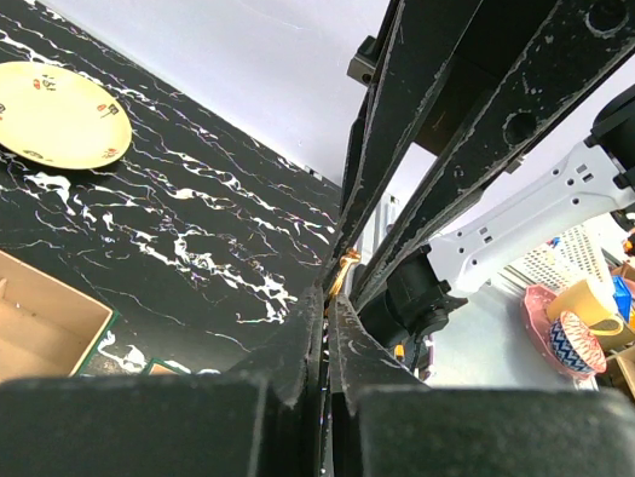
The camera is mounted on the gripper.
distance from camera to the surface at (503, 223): 46 centimetres
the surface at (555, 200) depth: 43 centimetres
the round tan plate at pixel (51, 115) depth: 52 centimetres
